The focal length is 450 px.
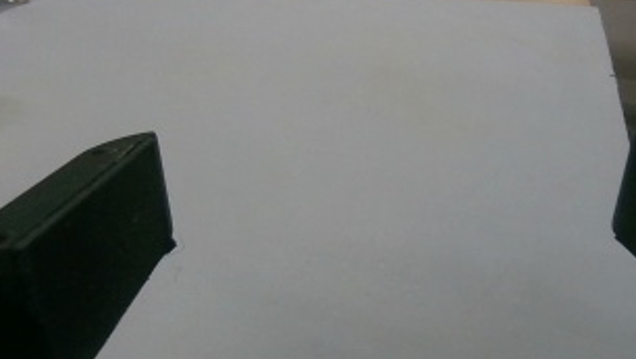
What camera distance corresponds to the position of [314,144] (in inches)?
9.38

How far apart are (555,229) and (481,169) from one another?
1.80 inches

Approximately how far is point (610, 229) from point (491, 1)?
264 mm

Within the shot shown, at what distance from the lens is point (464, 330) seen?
0.150 m

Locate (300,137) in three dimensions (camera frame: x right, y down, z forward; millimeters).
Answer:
(-9, -23, 244)

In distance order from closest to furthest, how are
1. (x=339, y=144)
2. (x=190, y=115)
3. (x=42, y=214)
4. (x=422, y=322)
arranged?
(x=42, y=214) < (x=422, y=322) < (x=339, y=144) < (x=190, y=115)

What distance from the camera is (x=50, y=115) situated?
0.293m

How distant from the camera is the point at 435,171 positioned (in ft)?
0.692

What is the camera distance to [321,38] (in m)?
0.341

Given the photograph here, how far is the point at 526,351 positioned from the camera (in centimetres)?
14.1

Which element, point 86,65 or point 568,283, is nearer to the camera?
point 568,283

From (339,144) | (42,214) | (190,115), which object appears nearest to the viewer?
(42,214)

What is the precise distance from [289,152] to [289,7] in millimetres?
217

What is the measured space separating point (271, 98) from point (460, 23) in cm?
16.7

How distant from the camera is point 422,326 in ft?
0.503

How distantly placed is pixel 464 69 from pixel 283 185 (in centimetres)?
14.8

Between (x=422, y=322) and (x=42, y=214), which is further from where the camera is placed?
(x=422, y=322)

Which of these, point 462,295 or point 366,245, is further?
point 366,245

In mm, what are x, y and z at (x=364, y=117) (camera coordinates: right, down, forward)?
(27, -35, 252)

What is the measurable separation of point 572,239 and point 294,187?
0.397 feet

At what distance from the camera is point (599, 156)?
0.204m

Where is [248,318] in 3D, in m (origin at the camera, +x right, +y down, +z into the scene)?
(-0.024, 0.049, 0.166)

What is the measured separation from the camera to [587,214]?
179 mm
